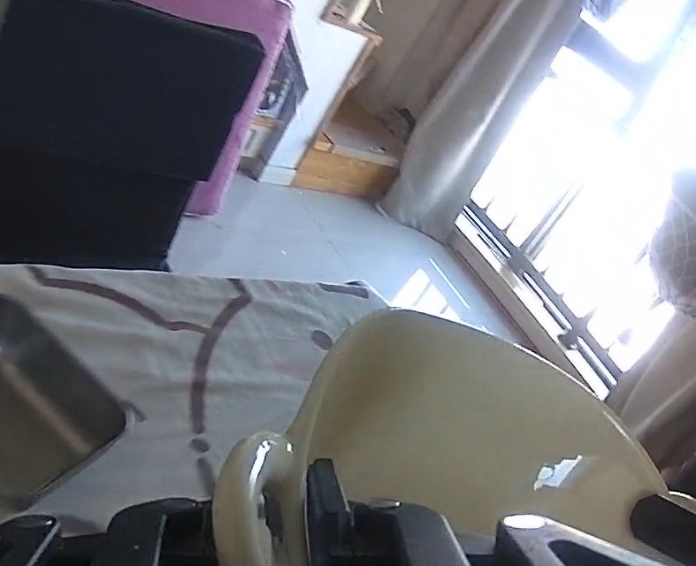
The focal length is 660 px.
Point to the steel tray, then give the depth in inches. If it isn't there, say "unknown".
(11, 393), 15.8 inches
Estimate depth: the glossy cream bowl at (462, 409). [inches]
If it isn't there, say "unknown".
8.2 inches
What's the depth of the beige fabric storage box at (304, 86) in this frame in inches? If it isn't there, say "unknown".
unknown
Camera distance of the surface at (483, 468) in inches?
8.0 inches
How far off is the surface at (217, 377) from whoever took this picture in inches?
20.6 inches
